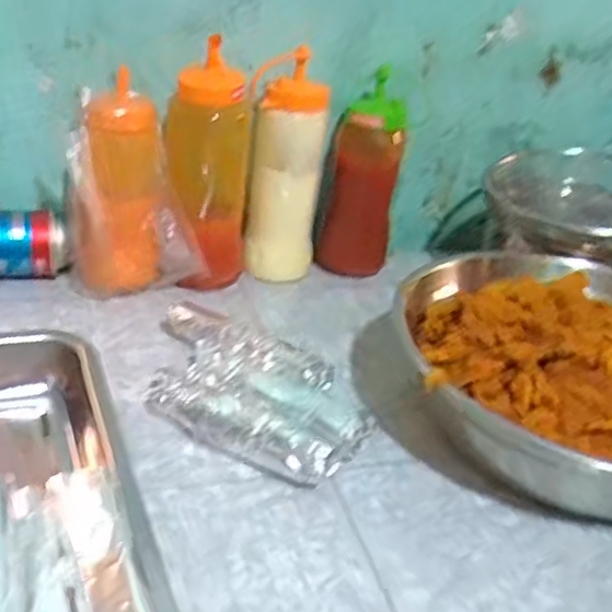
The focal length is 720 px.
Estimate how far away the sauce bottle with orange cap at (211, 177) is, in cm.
68.9
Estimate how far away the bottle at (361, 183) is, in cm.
75.4
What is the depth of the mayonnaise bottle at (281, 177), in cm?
71.9
